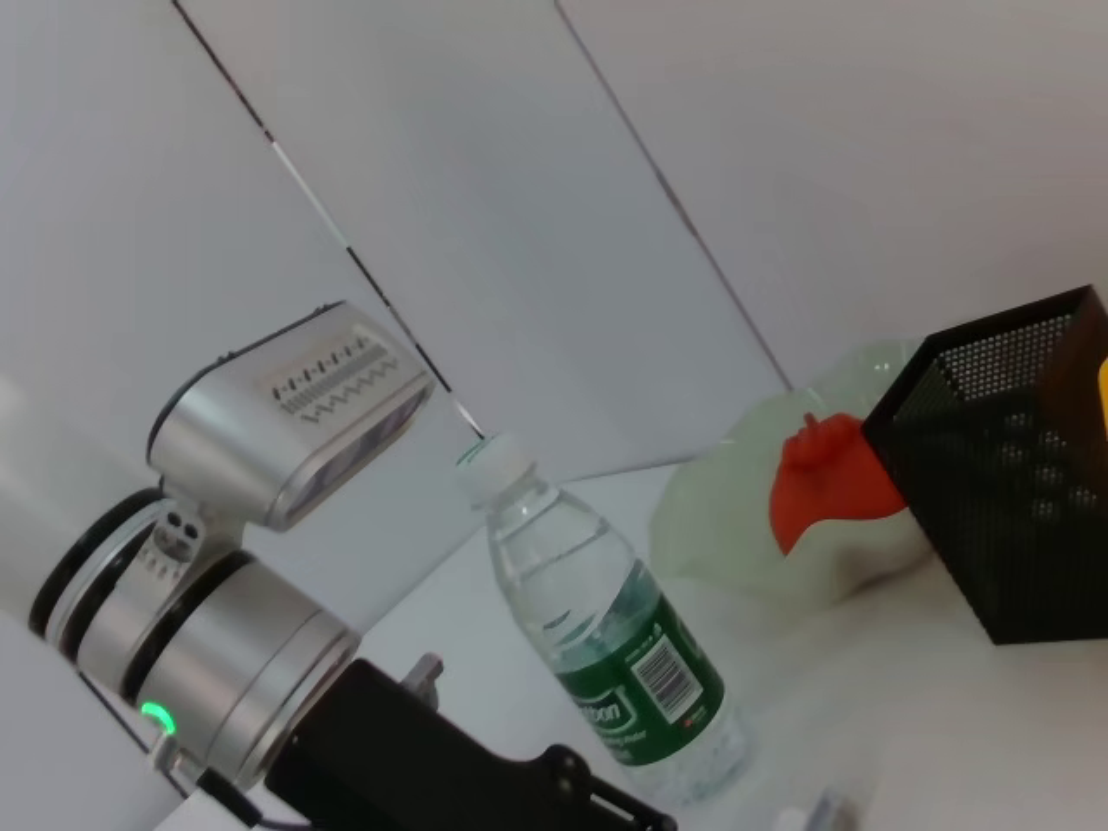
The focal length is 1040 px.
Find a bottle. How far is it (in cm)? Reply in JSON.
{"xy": [605, 646], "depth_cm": 43.3}
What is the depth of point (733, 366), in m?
0.745
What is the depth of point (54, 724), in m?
0.832
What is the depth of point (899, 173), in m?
0.561
